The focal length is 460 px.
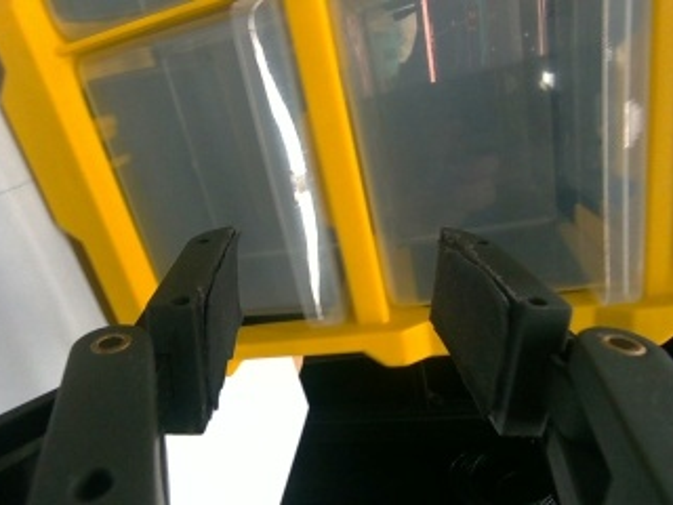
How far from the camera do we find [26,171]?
16.1 centimetres

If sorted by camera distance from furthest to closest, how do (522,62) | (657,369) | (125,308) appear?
(125,308)
(522,62)
(657,369)

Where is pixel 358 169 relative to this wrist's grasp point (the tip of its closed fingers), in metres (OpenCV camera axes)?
(0.007, -0.034, 0.042)

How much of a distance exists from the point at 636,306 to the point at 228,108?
14.9cm

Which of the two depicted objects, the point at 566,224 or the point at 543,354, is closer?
the point at 543,354

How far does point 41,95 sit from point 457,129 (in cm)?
14.0

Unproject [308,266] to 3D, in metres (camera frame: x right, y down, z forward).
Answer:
(-0.010, 0.005, 0.164)

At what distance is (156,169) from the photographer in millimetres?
168

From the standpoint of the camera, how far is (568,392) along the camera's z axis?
0.074 metres

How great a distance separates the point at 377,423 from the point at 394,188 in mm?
1190

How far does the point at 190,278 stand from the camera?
0.267 feet

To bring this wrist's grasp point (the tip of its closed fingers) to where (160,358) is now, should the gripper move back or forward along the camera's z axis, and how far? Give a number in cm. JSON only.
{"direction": "back", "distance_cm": 4.0}

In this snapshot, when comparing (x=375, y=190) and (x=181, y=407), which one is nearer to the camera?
(x=181, y=407)

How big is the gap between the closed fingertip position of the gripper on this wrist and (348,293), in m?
0.063

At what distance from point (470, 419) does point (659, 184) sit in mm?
1192

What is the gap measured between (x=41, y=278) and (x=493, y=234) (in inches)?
6.47

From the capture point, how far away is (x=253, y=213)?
16.9 cm

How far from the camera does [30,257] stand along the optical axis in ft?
0.521

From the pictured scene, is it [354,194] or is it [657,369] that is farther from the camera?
[354,194]

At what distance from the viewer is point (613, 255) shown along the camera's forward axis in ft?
0.494

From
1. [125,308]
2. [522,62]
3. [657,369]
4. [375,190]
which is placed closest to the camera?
[657,369]

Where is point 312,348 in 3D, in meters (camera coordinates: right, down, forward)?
(-0.010, 0.037, 0.178)

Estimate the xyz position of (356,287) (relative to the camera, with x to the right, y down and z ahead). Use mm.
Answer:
(7, 13, 170)

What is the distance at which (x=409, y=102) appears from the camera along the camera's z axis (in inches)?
5.74

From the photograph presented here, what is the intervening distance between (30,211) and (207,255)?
114 mm

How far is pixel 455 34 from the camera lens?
0.136 meters

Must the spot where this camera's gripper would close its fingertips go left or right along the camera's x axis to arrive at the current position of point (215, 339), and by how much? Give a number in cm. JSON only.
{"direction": "left", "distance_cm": 2.2}
